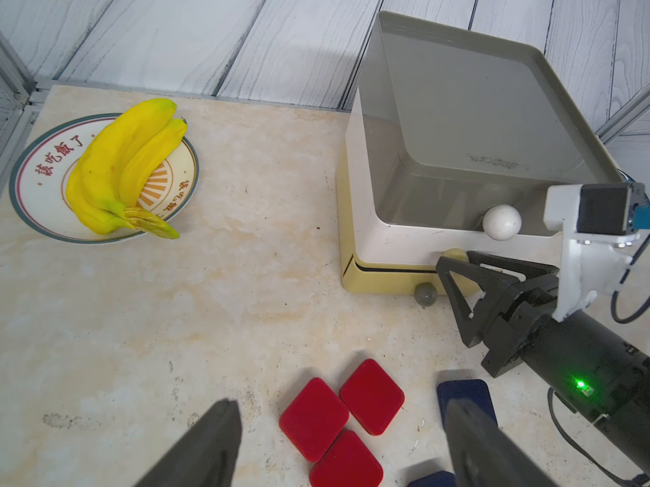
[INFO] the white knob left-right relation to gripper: Right.
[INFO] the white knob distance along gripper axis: 16.1 centimeters.
